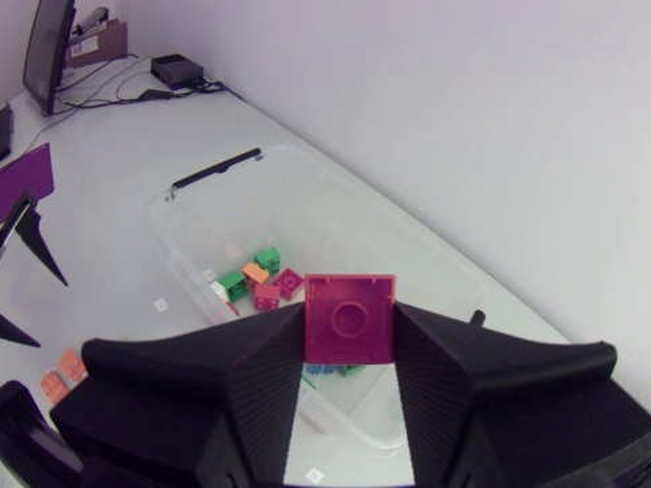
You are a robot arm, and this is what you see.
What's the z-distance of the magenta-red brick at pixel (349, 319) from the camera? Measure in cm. about 10.2 cm
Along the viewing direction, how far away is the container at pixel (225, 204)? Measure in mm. about 323 mm
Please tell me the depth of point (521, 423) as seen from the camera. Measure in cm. about 3.3 cm
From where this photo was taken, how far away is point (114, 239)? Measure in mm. about 411 mm
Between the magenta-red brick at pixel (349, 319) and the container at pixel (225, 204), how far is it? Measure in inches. about 10.2 in
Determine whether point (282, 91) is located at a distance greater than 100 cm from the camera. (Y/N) N
